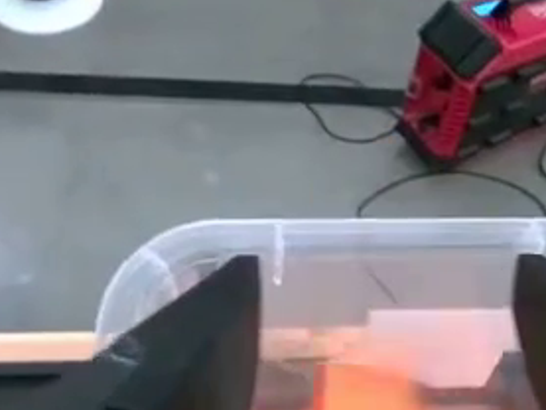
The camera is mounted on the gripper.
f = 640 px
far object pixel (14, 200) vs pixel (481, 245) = Pixel (14, 200).
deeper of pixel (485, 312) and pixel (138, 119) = Pixel (138, 119).
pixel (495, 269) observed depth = 21.9 centimeters.
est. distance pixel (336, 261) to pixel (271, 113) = 143.2 centimeters.
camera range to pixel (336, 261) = 21.2 centimeters.
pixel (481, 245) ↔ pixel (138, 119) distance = 145.7 centimeters.
